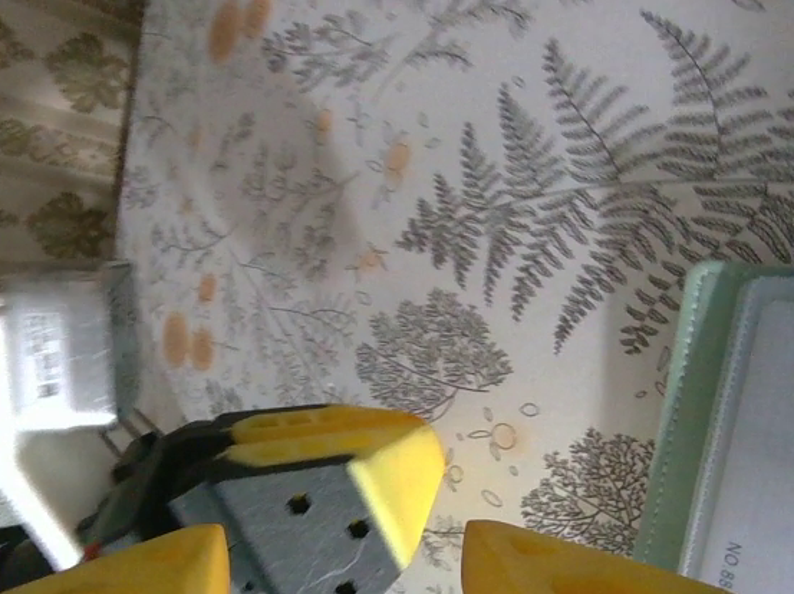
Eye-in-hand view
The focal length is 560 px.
<question>60mm forward along the gripper axis — would that still leave it short of the card holder located at [722, 411]? Return JSON.</question>
<answer>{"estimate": false}</answer>
<question>am i left of the card holder located at [722, 411]
Return JSON.</question>
<answer>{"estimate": true}</answer>
